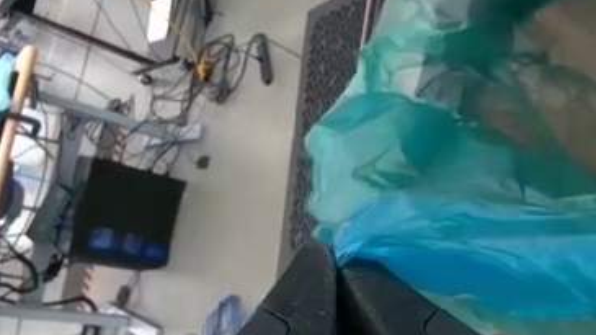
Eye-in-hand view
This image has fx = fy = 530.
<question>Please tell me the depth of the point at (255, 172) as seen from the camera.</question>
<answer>Roughly 2.25 m.</answer>
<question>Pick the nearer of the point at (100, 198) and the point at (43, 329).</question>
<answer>The point at (100, 198) is nearer.</answer>
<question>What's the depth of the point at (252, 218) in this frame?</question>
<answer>It's 2.18 m away.</answer>
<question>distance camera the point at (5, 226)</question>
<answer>The depth is 2.44 m.</answer>
